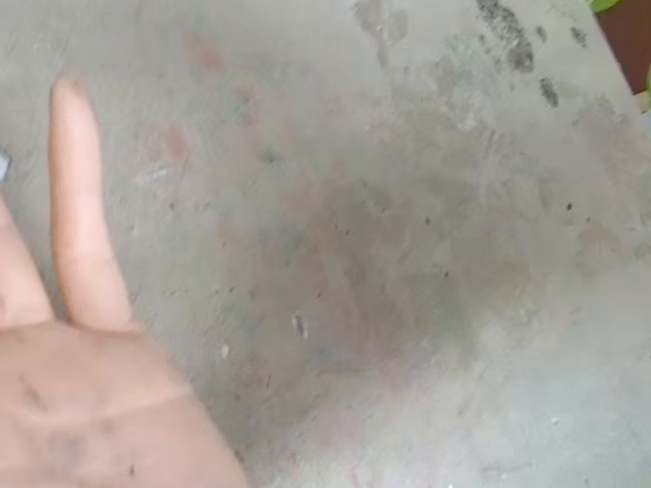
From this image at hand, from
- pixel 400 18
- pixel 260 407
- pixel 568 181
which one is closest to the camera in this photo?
pixel 260 407

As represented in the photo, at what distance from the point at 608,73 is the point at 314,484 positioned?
17.78 inches

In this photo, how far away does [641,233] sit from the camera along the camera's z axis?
1.688 feet

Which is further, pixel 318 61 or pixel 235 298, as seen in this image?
pixel 318 61

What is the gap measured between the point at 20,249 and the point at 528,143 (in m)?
0.35

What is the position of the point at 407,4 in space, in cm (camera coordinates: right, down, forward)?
(3.4, -11.4, 40.8)

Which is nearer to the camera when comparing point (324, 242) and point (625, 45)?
point (324, 242)

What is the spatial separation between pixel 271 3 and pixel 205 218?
121 millimetres

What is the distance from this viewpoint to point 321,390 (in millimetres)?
242

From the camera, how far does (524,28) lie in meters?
0.51

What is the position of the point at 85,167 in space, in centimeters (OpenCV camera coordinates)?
(-5.6, -1.8, 15.4)

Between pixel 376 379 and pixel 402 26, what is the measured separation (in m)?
0.20

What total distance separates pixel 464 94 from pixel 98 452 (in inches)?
13.03

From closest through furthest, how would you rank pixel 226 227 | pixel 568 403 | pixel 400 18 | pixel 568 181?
pixel 226 227
pixel 568 403
pixel 400 18
pixel 568 181

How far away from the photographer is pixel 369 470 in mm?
244

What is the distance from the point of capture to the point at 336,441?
9.37 inches

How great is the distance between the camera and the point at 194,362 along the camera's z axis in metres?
0.20

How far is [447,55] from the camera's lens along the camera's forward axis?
0.42 metres

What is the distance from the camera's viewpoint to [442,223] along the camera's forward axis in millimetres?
344

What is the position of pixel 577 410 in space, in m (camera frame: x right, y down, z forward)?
(0.112, 0.077, 0.367)

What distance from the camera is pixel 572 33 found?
22.54 inches

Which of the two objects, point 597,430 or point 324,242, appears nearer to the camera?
point 324,242

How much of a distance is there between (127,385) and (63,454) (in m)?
0.02
